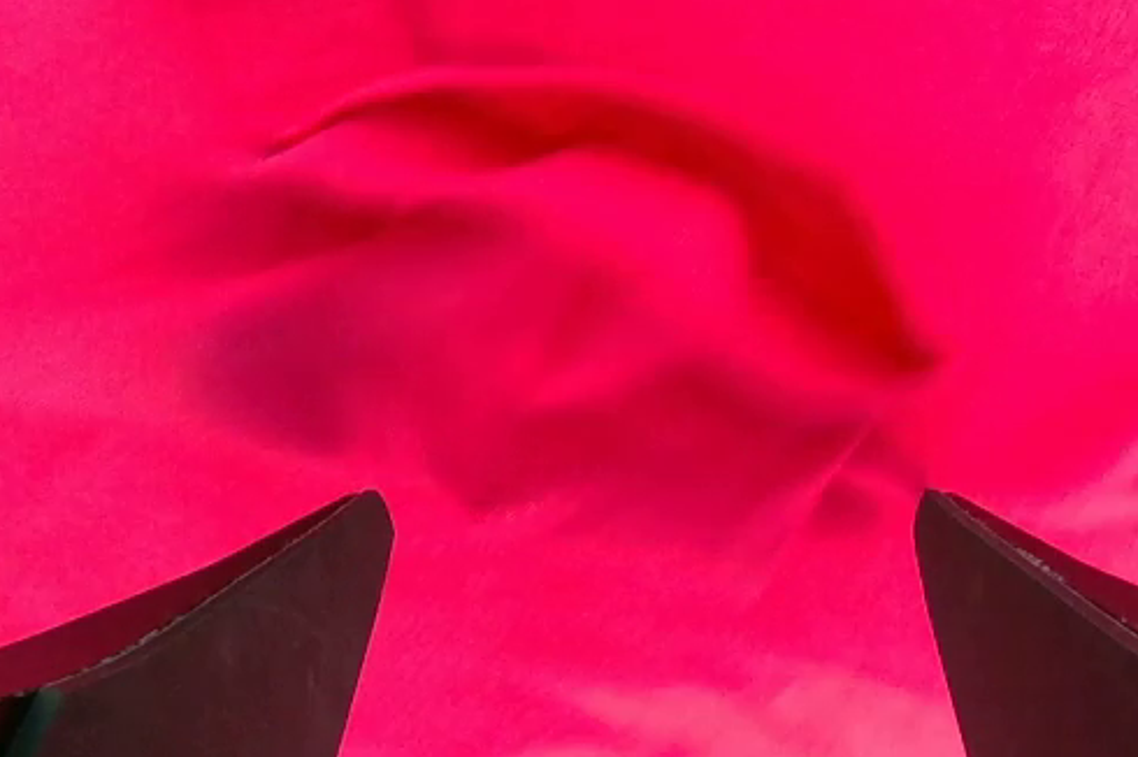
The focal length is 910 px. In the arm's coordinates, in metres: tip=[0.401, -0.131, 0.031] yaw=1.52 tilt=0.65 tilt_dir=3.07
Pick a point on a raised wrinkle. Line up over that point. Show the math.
Raised wrinkle: at (611, 275)
Spot straight below the gripper: (651, 478)
Offset right in the picture ≈ -0.007 m
Offset up in the picture ≈ 0.037 m
Picture right, in the arm's axes = (cos(yaw), sin(yaw)) = (cos(1.52), sin(1.52)) = (0.051, 0.999)
Picture up, in the arm's axes = (-sin(yaw), cos(yaw)) = (-0.999, 0.051)
Move = offset right × picture right + offset up × picture up = -0.007 × (0.051, 0.999) + 0.037 × (-0.999, 0.051) = (-0.037, -0.005) m
New position = tip + move = (0.401, -0.131) + (-0.037, -0.005) = (0.364, -0.136) m
Distance to move = √((-0.037)² + (-0.005)²) = 0.037 m
Lined up before the move (within 0.02 m)? 0.037 ≥ 0.02, so no
